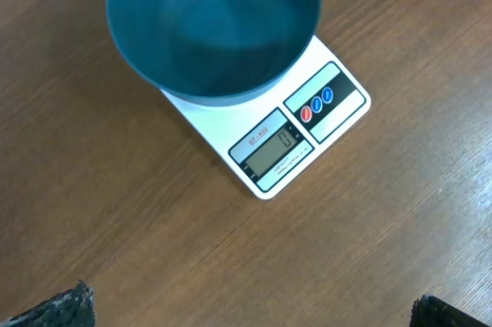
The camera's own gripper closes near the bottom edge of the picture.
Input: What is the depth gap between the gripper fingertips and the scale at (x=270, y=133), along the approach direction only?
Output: 10.1 inches
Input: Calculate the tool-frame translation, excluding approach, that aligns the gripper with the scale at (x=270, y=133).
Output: Right by 0.5 inches, down by 1.0 inches
